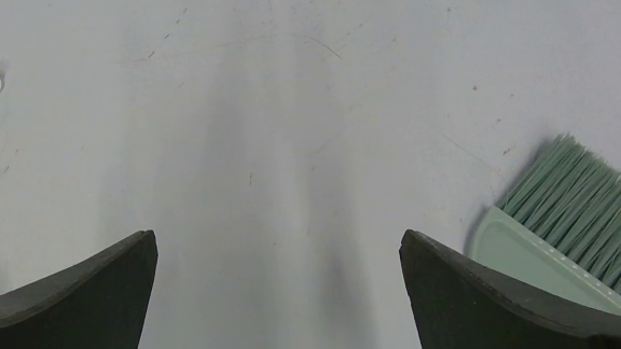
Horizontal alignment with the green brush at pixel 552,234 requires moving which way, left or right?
right

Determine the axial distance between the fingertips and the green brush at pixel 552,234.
roughly 5.0 cm

